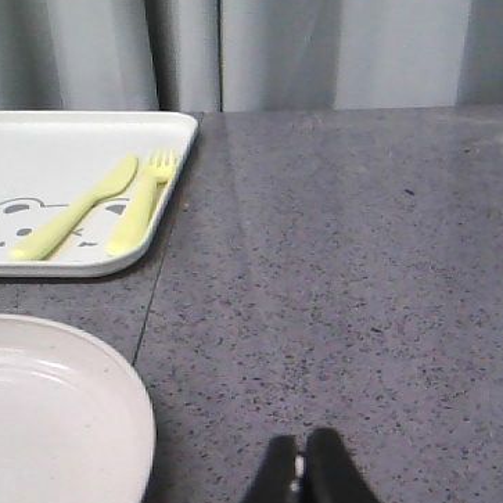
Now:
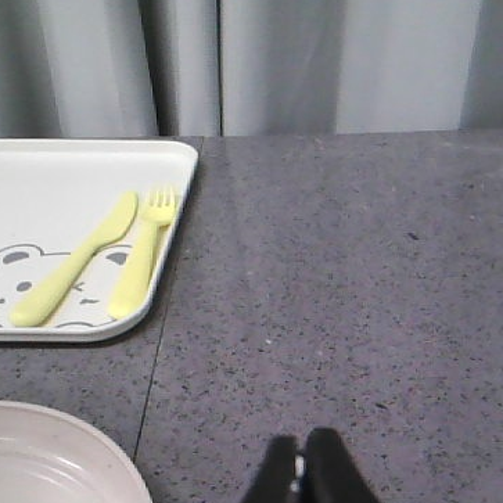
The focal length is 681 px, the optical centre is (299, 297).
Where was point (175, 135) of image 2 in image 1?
[175, 109]
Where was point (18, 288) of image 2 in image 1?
[18, 234]
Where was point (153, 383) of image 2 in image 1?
[150, 311]
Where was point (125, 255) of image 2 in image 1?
[123, 206]
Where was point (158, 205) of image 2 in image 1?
[157, 165]
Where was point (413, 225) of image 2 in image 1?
[409, 183]
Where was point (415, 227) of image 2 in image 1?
[411, 185]
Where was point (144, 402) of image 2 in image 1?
[142, 327]
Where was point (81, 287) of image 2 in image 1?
[80, 232]
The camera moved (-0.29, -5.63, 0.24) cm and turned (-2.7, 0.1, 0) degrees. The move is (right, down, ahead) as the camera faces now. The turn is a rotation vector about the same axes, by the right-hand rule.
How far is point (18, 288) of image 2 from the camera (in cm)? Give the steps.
Same point in image 1: (18, 234)
Lens distortion: small
Without the rotation = (18, 234) rotated by (2.7, -0.1, 0) degrees = (15, 201)
Disparity in y = 201 - 288 = -87 px
Pixels from centre = 201 - 297 = -96 px
Depth = (focal length * move down - pixels from centre * move ahead) / disparity = (681 * (-5.63) - (-96) * 0.24) / (-87) = (-3834.03 - (-23.04)) / (-87) = -3810.99 / (-87) = 43.8 cm
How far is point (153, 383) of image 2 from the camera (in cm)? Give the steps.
Same point in image 1: (150, 311)
Lens distortion: small
Without the rotation = (150, 311) rotated by (2.7, -0.1, 0) degrees = (149, 279)
Disparity in y = 279 - 383 = -104 px
Pixels from centre = 279 - 297 = -18 px
Depth = (focal length * move down - pixels from centre * move ahead) / disparity = (681 * (-5.63) - (-18) * 0.24) / (-104) = (-3834.03 - (-4.32)) / (-104) = -3829.71 / (-104) = 36.8 cm
